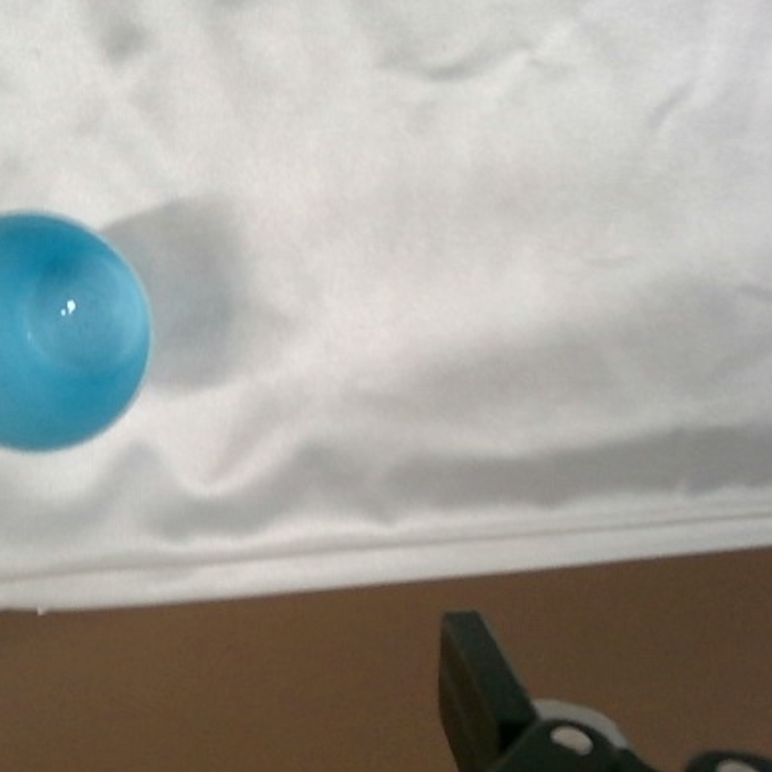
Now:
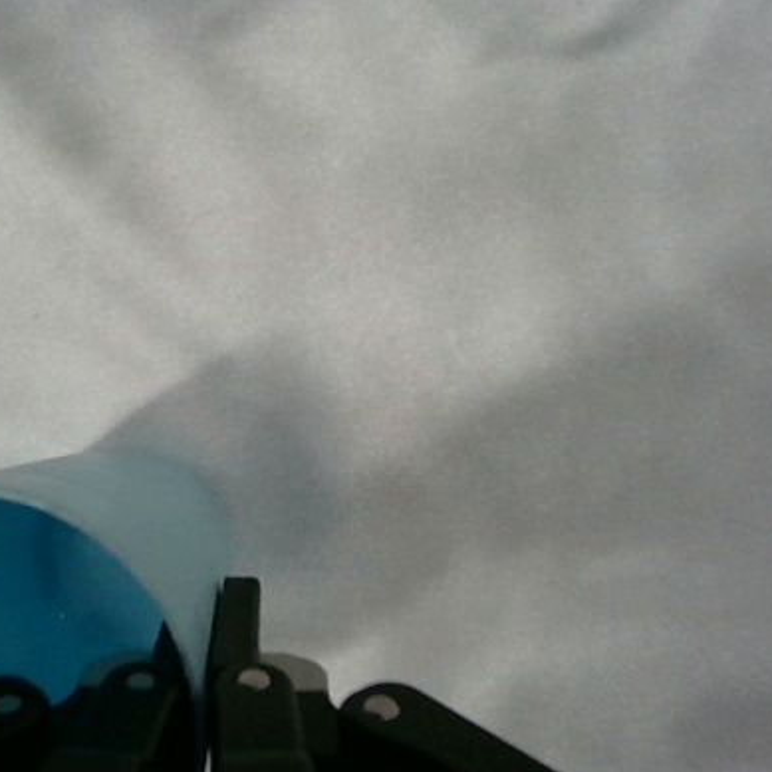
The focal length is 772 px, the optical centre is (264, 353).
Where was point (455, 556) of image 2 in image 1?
[292, 359]
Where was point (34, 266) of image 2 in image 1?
[73, 120]
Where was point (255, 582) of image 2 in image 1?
on the gripper
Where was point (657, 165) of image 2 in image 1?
[463, 156]
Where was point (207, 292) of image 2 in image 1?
[180, 164]
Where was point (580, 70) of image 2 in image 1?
[434, 87]
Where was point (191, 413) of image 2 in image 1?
[153, 237]
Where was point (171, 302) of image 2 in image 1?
[156, 165]
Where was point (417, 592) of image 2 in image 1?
[265, 375]
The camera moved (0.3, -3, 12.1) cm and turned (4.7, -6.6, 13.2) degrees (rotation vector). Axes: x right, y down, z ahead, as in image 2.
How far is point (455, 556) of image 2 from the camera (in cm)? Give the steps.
Match in image 1: (292, 359)
Lens distortion: small
Corrected for the turn = (292, 359) rotated by (-4.7, 6.6, -13.2) degrees = (389, 405)
Shift in y = 405 - 556 = -151 px
Pixels from centre = 405 - 353 = 52 px
Depth = (focal length · move down - pixels from centre · move ahead) / shift = (772 · (-3) - 52 · 12.1) / (-151) = (-2316 - 629.2) / (-151) = -2945.2 / (-151) = 19.5 cm
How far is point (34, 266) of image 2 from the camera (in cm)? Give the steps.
Match in image 1: (73, 120)
Lens distortion: small
Corrected for the turn = (73, 120) rotated by (-4.7, 6.6, -13.2) degrees = (128, 229)
Shift in x = 128 - 34 = 94 px
Pixels from centre = 128 - 264 = -136 px
Depth = (focal length · move right - pixels from centre · move ahead) / shift = (772 · 0.3 - (-136) · 12.1) / 94 = (231.6 - (-1645.6)) / 94 = 1877.2 / 94 = 20.0 cm
